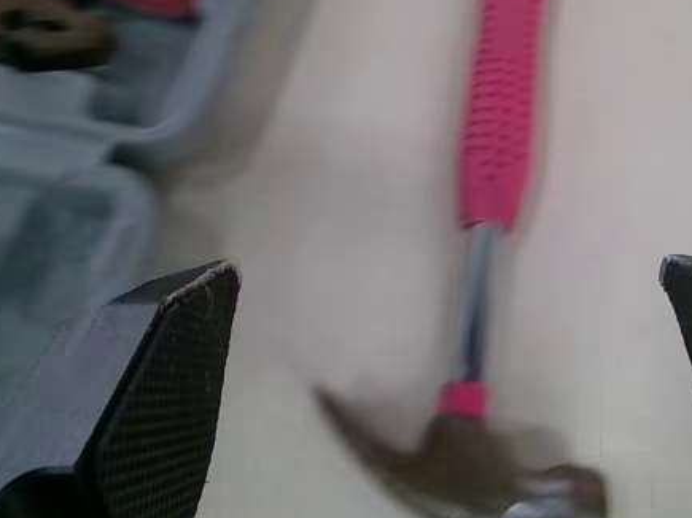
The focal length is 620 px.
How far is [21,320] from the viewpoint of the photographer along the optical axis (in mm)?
162

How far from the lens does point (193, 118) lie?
0.18 m

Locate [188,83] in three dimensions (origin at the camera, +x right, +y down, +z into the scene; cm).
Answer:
(-4.6, -5.1, 18.3)

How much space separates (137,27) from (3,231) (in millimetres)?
73

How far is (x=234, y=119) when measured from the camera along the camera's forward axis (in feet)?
0.63

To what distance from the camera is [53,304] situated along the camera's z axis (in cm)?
16.2

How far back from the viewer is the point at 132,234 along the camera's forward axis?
168 mm

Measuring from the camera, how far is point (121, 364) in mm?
67

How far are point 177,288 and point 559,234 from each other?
0.13m

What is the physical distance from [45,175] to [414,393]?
11.2 cm

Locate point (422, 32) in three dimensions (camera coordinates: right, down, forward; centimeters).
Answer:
(2.5, -7.6, 20.5)

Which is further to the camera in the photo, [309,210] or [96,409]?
[309,210]

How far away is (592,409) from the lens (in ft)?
0.52

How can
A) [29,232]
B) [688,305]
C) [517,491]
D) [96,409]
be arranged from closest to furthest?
[96,409], [688,305], [517,491], [29,232]

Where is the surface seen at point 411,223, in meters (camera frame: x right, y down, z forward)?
(0.019, -0.010, 0.181)

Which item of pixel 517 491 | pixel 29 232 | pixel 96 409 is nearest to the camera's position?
pixel 96 409

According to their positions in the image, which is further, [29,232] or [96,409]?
[29,232]

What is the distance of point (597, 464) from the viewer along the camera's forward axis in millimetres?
154

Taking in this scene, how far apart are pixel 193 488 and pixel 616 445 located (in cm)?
11.6

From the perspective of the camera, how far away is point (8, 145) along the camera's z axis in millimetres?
173

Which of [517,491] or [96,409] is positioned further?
[517,491]

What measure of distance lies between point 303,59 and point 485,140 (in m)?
0.07

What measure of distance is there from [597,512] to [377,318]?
71mm
